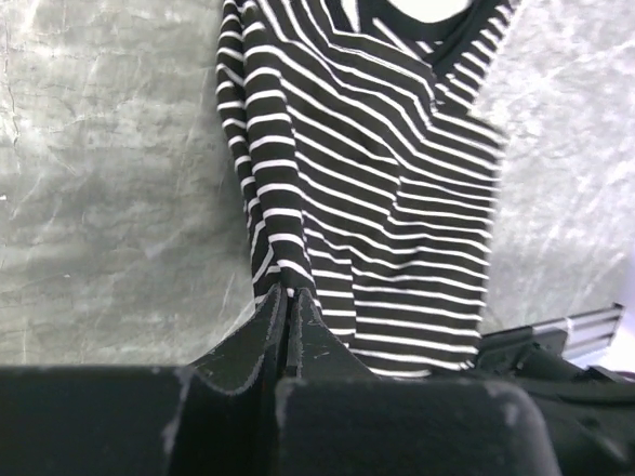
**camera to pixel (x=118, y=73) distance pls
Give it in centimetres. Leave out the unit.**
18.9

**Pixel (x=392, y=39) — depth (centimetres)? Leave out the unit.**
26.6

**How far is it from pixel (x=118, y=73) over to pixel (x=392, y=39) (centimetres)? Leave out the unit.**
16.4

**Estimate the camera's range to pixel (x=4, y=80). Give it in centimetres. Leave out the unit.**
16.7

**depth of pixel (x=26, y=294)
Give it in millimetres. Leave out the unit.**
193

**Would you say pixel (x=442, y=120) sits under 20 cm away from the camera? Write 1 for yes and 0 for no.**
0

